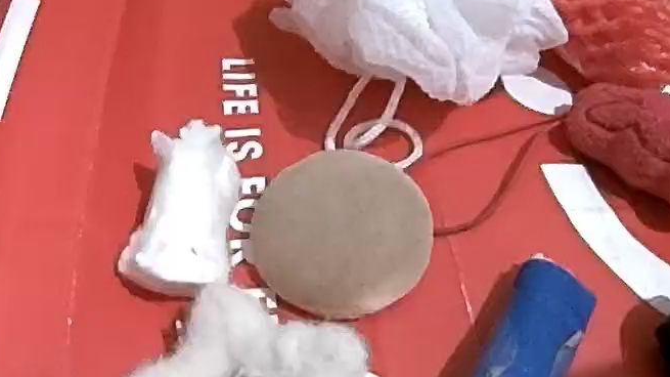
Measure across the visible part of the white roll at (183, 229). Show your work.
Physical size ≈ 5.0 cm
Edge pixels: (166, 294), (212, 126)
Size in pixels = √((212 − 166)² + (294 − 126)²) = 174 px
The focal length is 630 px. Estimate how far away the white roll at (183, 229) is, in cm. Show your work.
Depth = focal length × physical size ÷ size in pixels = 630 × 5.0 ÷ 174 = 18.1 cm
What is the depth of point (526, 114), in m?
0.22
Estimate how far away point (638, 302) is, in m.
0.18
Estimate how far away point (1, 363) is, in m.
0.14
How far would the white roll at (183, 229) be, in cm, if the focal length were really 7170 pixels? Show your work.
Depth = focal length × physical size ÷ size in pixels = 7170 × 5.0 ÷ 174 = 206.0 cm
